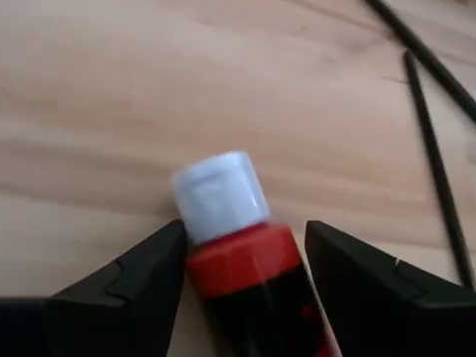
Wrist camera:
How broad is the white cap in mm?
27 millimetres
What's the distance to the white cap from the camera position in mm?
96 millimetres
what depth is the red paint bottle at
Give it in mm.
90 millimetres
